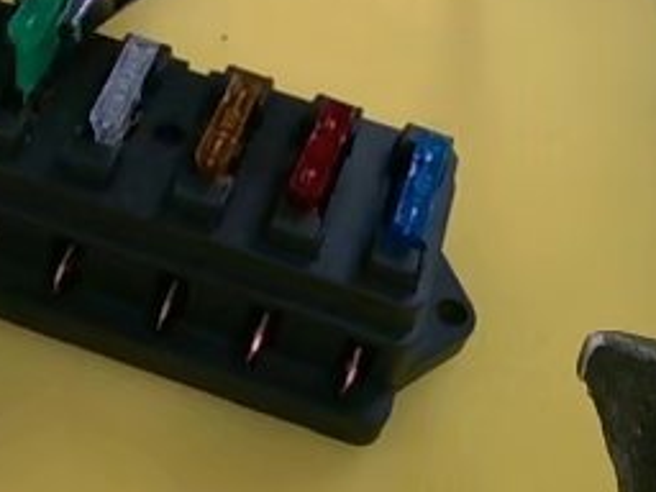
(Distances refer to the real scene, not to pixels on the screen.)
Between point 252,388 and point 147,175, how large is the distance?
0.04m

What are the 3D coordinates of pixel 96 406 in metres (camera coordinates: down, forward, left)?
(0.026, 0.163, 0.038)

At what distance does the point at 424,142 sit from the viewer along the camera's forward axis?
6.72 inches

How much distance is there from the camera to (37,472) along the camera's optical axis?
153 millimetres

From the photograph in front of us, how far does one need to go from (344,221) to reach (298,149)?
0.048ft

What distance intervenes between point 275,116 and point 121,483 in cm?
6.6

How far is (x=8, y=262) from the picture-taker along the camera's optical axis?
0.541 feet

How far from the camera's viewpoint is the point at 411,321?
158mm

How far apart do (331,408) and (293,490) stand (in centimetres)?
1.5

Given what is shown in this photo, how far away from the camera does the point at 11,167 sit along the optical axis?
0.497 feet

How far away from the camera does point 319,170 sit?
16.1cm

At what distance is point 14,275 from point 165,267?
0.03 m

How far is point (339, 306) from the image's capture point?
0.521ft

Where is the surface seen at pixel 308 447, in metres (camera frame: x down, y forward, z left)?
(0.033, 0.169, 0.003)

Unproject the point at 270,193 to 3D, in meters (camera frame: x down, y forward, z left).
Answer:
(-0.008, 0.163, 0.009)

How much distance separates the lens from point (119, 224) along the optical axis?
15.5 centimetres

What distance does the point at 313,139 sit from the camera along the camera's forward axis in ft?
0.54
